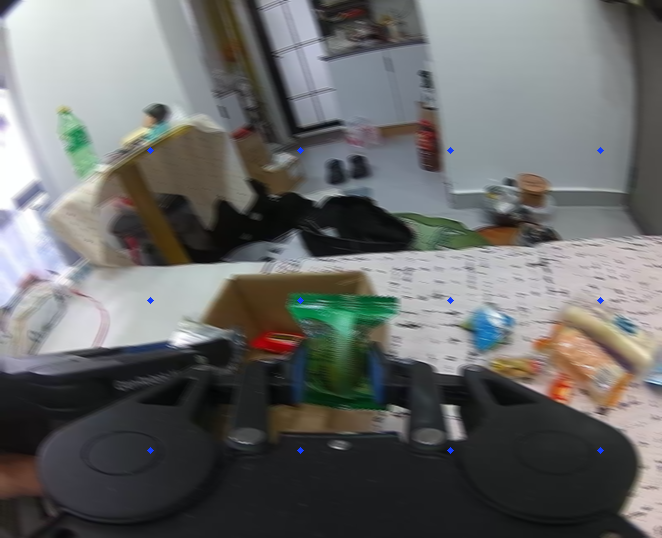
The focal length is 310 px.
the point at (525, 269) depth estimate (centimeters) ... 33.1
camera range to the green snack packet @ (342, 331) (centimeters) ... 12.9
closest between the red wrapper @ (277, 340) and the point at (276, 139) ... red wrapper @ (277, 340)
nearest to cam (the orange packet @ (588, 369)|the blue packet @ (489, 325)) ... orange packet
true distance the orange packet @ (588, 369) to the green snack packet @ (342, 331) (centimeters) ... 24.0
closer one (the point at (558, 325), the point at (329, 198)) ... point at (558, 325)
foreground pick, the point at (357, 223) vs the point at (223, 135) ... point at (223, 135)
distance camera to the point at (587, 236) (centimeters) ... 94.9
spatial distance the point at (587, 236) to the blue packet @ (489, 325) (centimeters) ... 110.6
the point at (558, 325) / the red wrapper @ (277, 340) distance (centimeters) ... 30.5
